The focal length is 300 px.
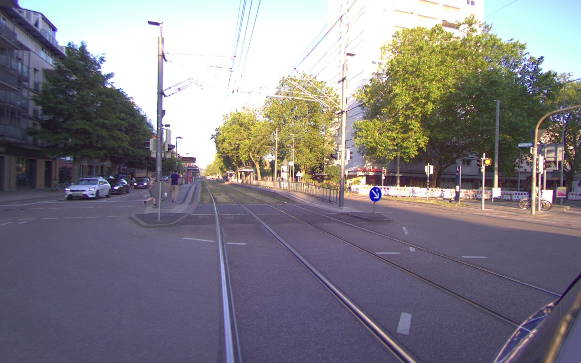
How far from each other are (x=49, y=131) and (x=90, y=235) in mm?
28067

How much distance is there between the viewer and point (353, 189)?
1642 inches

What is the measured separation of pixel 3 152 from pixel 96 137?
7315 millimetres

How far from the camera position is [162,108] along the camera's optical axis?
14.4 meters

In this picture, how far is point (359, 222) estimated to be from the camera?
10586mm

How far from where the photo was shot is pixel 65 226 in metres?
8.93

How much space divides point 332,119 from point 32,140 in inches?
1882

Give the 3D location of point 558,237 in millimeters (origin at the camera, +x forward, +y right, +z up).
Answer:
(8420, 7629, -1603)

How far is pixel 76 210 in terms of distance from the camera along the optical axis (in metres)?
12.7

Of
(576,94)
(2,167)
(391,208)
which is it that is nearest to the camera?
(391,208)

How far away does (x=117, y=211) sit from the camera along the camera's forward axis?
40.8 feet

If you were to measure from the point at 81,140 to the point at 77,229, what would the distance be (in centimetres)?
2426

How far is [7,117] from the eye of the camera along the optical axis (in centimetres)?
2695

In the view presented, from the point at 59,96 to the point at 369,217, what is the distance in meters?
30.1

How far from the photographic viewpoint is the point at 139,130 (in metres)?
46.9

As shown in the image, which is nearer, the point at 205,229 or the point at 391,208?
the point at 205,229

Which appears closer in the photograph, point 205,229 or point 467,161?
point 205,229

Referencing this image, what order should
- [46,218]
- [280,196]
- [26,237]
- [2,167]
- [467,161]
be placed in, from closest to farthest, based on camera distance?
[26,237]
[46,218]
[280,196]
[2,167]
[467,161]

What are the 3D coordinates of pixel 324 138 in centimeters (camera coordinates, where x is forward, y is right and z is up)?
(5925, 754, 760)

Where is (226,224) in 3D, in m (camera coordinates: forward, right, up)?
(9.47, -1.88, -1.41)

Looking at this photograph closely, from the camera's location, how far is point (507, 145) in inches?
1251

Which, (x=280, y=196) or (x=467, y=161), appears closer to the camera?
(x=280, y=196)

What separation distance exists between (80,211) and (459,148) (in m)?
49.4
